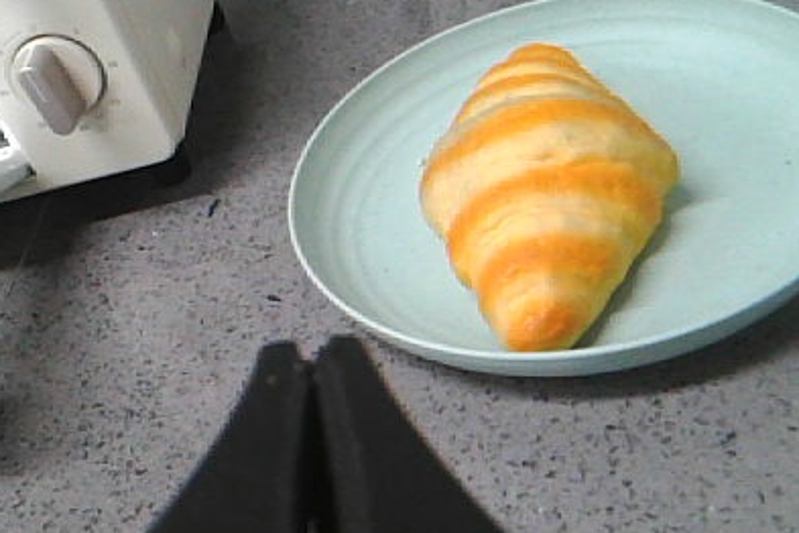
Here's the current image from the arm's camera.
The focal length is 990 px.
With the bread and the pale green plate at [771, 112] compared, the object at the greater distance from the fingertips is the pale green plate.
Moving the pale green plate at [771, 112] over to the knob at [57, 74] requires a horizontal shift in the frame to the left.
The vertical direction in the picture that takes the bread to the knob is up.
